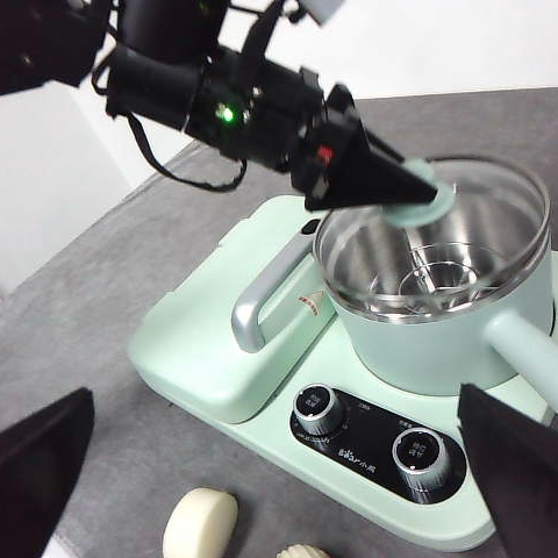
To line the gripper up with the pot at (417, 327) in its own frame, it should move 8.7 cm to the right and 7.4 cm down.
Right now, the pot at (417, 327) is 21.8 cm from the gripper tips.
